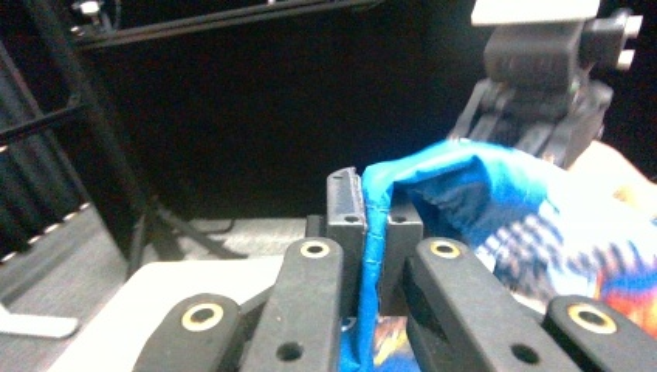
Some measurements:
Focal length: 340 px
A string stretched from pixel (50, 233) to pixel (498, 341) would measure 9 ft.
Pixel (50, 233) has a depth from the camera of 7 ft.
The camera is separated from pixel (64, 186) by 7 ft.
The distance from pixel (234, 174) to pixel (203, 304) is 5 ft.
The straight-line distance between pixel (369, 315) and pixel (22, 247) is 8 ft.
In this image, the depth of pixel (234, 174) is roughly 5 ft.
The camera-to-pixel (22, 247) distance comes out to 6 ft.
